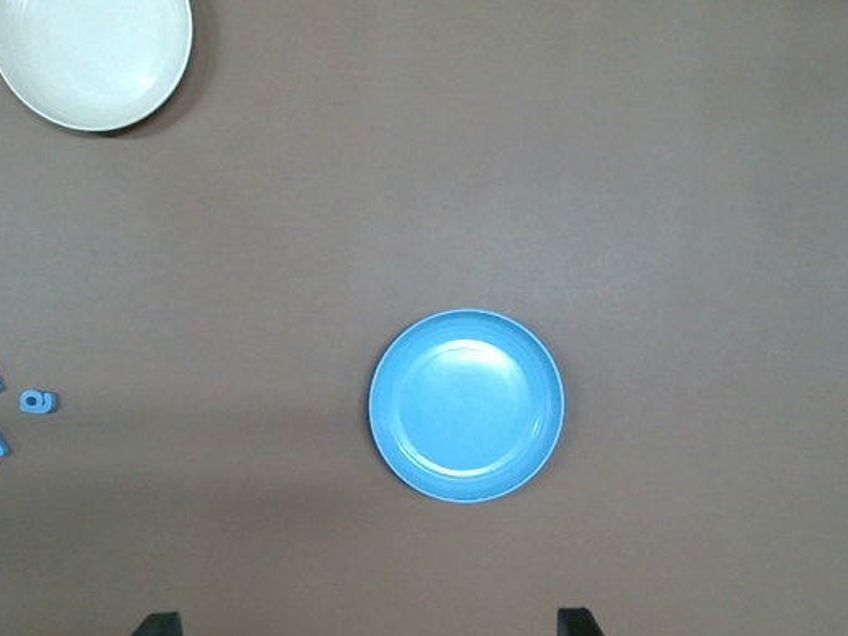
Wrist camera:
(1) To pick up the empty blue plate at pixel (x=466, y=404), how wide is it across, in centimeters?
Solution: Close to 19.8 cm.
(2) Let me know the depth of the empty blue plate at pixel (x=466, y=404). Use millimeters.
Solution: It's about 657 mm away.
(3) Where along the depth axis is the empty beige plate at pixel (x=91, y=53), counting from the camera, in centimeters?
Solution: The depth is 62.5 cm.
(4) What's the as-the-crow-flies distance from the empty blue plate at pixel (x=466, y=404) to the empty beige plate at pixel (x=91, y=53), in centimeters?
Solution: Somewhere around 51.4 cm.
